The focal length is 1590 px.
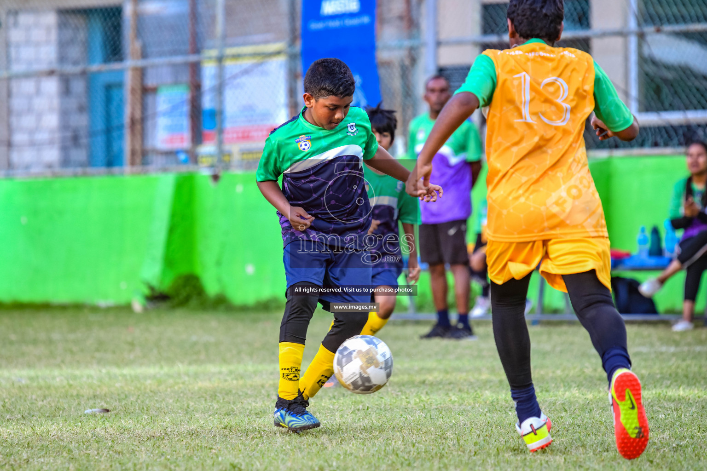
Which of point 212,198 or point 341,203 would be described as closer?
point 341,203

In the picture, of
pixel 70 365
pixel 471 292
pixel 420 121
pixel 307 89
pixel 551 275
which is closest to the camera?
pixel 551 275

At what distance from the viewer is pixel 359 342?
6895 millimetres

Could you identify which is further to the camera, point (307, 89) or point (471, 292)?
point (471, 292)

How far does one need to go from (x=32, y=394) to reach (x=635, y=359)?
4288 mm

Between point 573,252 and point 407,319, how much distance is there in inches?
469

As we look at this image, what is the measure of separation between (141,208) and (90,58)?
7.94 m

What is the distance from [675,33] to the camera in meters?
18.4

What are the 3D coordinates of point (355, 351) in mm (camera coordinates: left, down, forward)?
(-9, 496, 6816)

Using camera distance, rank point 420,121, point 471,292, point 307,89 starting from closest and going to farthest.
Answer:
point 307,89, point 420,121, point 471,292

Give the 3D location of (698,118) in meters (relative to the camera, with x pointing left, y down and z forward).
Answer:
(-3.73, -1.26, 17.19)

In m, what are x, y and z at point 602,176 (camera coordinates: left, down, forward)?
(-2.77, -0.66, 17.70)

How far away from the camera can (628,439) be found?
507 cm

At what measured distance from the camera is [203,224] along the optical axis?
2014 cm

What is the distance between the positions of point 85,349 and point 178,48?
1455 centimetres

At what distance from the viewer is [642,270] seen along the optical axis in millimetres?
15781

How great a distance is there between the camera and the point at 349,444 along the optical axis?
603cm

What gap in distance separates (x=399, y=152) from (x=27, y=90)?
9.37 m

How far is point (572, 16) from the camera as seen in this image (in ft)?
63.3

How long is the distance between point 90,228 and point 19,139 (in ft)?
17.7

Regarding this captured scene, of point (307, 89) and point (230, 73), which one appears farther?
point (230, 73)

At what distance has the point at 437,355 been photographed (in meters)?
11.6

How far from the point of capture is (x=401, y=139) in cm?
2005
